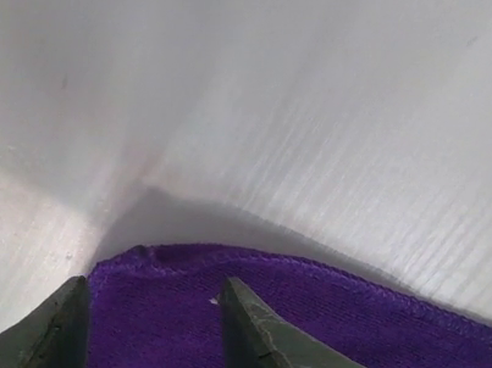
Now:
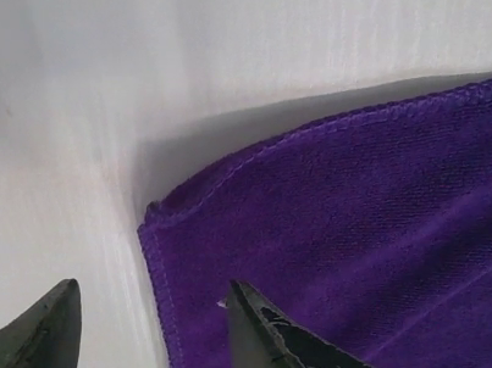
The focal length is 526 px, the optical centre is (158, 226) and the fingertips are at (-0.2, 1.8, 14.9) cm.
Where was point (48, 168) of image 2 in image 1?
[59, 159]
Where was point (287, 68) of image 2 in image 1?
[308, 205]
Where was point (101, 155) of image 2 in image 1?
[113, 177]
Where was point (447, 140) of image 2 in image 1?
[374, 330]
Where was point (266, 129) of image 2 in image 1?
[260, 242]
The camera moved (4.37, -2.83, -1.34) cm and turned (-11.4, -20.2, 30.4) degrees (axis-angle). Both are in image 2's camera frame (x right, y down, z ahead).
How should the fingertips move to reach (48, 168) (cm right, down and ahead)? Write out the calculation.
In image 1: (59, 159)
Lens distortion: small
Without the rotation = (59, 159) rotated by (11.4, 20.2, -30.4) degrees = (189, 67)
Shift in x = 189 - 48 = 141 px
Pixels from centre = 189 - 158 = 31 px
Depth = (focal length · move right - pixels from centre · move ahead) / shift = (526 · 4.37 - 31 · (-1.34)) / 141 = (2298.62 - (-41.54)) / 141 = 2340.16 / 141 = 16.6 cm
Right of the camera = (x - centre x) · depth / focal length = (48 - 158) · 16.6 / 526 = -3.5 cm
Down from the camera = (y - centre y) · depth / focal length = (168 - 226) · 16.6 / 526 = -1.8 cm
Offset = (right, down, depth) - fingertips = (-3.5, -1.8, 16.6) - (-0.2, 1.8, 14.9) = (-3.3, -3.6, 1.7) cm
Between the fingers? no
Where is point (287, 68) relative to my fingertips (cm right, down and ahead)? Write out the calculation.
In image 1: (308, 205)
Lens distortion: small
Without the rotation = (308, 205) rotated by (11.4, 20.2, -30.4) degrees = (473, -59)
Shift in x = 473 - 287 = 186 px
Pixels from centre = 473 - 158 = 315 px
Depth = (focal length · move right - pixels from centre · move ahead) / shift = (526 · 4.37 - 315 · (-1.34)) / 186 = (2298.62 - (-422.1)) / 186 = 2720.72 / 186 = 14.6 cm
Right of the camera = (x - centre x) · depth / focal length = (287 - 158) · 14.6 / 526 = 3.6 cm
Down from the camera = (y - centre y) · depth / focal length = (68 - 226) · 14.6 / 526 = -4.4 cm
Offset = (right, down, depth) - fingertips = (3.6, -4.4, 14.6) - (-0.2, 1.8, 14.9) = (3.8, -6.2, -0.3) cm
Between the fingers? no
